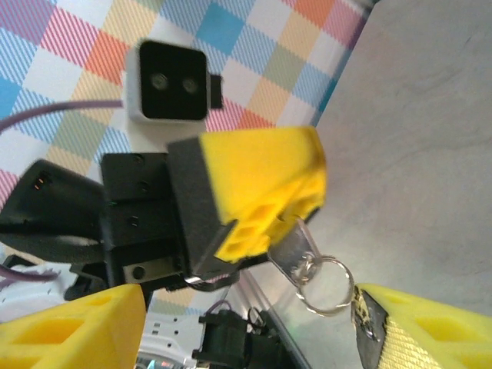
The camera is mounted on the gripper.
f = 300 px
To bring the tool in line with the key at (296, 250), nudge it right.
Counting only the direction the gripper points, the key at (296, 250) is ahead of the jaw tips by 0.03 m.
